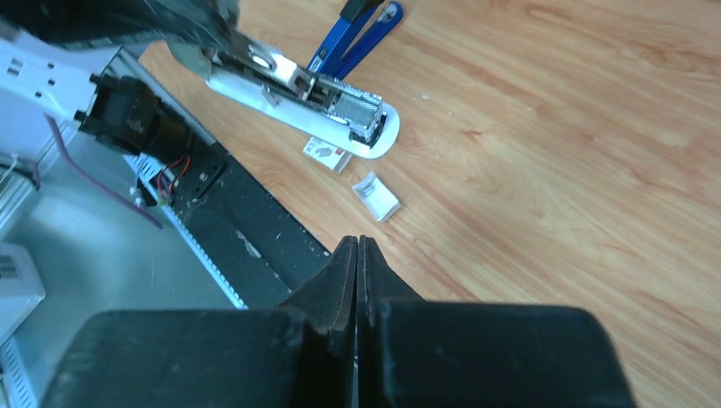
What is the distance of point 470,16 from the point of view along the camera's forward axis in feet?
1.43

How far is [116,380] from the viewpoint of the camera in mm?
30

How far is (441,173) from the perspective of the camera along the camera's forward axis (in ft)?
1.31

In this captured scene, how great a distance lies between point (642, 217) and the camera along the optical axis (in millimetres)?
322

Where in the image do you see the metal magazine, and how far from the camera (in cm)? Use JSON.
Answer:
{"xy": [340, 105], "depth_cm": 16.0}

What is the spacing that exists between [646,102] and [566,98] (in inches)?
2.66

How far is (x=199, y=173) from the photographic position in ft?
1.72

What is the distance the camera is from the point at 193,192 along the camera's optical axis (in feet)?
1.71

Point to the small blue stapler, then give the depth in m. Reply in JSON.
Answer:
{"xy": [357, 35], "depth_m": 0.471}

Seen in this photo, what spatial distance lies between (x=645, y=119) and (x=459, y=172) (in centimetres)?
17.6

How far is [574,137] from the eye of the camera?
35.9cm

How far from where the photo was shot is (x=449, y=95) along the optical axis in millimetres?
421

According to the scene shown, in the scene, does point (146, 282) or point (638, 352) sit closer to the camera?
point (638, 352)

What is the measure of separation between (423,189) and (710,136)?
0.26m

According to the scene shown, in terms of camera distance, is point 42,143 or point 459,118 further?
point 42,143

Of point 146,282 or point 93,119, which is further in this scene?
point 146,282

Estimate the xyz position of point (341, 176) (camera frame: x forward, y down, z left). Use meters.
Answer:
(0.446, -0.031, 0.019)

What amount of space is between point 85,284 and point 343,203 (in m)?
0.44

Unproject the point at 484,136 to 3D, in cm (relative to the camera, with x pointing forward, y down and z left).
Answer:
(39.3, -7.1, -13.8)
